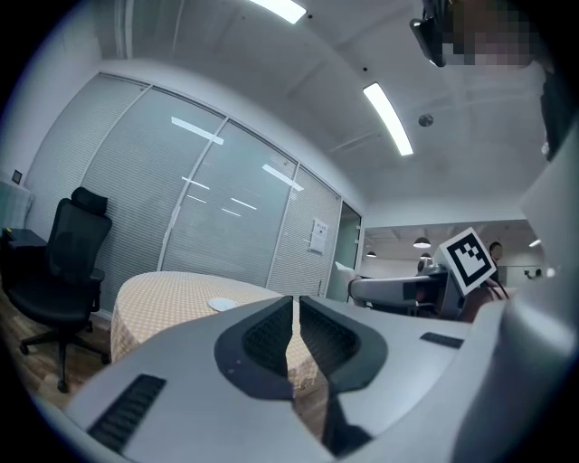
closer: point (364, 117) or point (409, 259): point (364, 117)
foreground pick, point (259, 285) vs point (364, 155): point (259, 285)
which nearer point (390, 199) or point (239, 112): point (239, 112)
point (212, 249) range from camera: 4 feet
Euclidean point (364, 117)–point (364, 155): 3 feet
